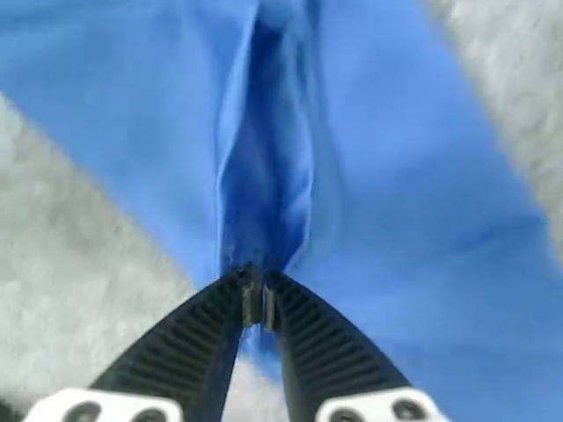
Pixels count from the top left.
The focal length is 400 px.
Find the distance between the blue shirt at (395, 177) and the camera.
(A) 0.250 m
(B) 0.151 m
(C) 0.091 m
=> (B)
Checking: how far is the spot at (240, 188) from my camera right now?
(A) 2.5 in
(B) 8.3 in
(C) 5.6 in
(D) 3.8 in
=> (C)
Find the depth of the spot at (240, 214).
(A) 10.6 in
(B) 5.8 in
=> (B)
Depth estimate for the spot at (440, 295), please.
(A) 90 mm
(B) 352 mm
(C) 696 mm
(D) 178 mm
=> (D)
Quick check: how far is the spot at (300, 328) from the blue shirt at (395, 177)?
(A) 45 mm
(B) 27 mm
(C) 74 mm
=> (C)
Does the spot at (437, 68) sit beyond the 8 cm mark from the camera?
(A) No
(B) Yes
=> (B)
